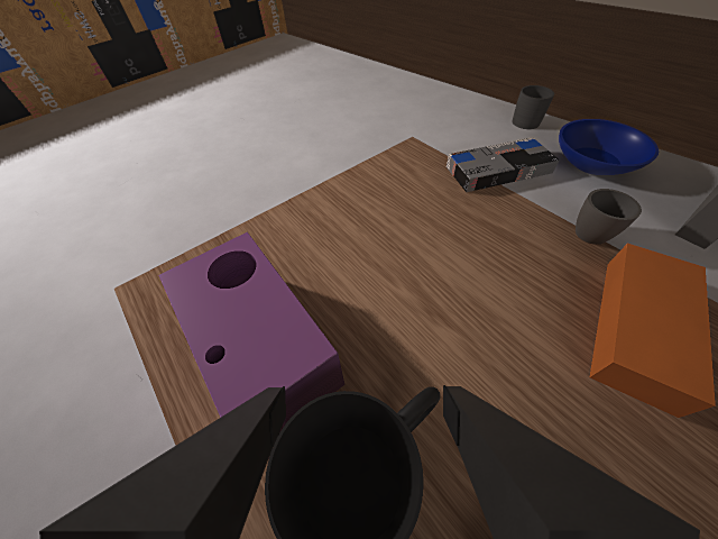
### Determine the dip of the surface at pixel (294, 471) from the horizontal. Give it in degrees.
81

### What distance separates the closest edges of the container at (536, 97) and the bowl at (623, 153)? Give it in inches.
2

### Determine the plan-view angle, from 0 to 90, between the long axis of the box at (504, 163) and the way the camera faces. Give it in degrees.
77

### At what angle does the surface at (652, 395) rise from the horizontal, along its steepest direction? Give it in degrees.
90

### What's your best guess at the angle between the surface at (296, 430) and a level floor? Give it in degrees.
88

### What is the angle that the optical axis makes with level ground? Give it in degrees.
52

